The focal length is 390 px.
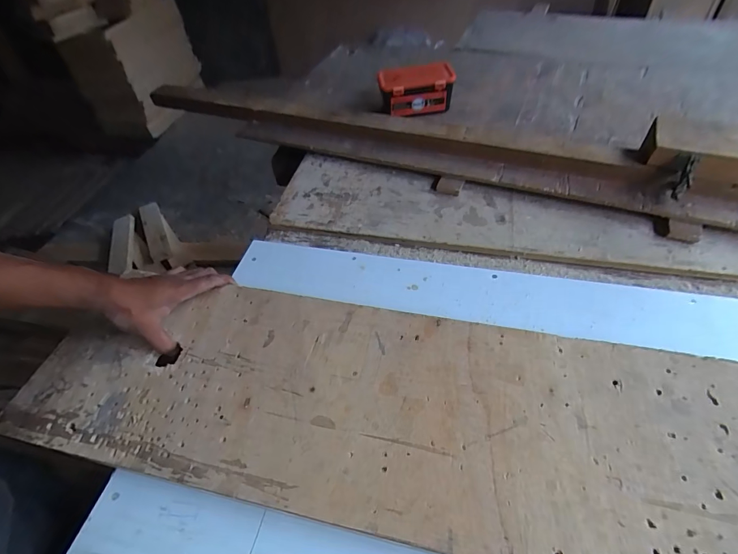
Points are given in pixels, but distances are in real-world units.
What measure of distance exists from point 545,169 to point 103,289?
2.073 ft

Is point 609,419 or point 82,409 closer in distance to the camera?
point 609,419

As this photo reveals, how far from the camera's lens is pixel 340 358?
0.434 m

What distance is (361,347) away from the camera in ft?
1.447

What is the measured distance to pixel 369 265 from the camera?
550 millimetres

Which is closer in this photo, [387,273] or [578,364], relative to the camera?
[578,364]

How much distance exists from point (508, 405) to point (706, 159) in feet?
1.441

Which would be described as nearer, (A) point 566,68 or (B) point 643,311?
(B) point 643,311

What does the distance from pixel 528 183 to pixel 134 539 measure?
654 millimetres

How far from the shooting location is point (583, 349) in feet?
1.366

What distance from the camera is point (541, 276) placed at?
51.4 cm

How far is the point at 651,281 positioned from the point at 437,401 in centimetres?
34.8

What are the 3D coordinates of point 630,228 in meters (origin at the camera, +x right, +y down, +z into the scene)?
(0.373, -0.070, 0.550)

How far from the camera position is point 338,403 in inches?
15.70

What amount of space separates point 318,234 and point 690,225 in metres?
0.522

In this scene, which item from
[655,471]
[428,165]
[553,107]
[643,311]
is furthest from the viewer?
[553,107]

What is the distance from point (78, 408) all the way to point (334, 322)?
0.949 feet

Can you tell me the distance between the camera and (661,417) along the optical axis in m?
0.367

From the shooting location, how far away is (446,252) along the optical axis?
568 mm

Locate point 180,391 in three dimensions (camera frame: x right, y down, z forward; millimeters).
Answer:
(-206, 125, 421)

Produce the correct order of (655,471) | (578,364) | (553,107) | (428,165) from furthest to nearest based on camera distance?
(553,107)
(428,165)
(578,364)
(655,471)

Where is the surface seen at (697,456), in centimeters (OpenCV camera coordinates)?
(29.3, 16.0, 34.4)

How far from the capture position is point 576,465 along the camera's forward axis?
1.133 ft
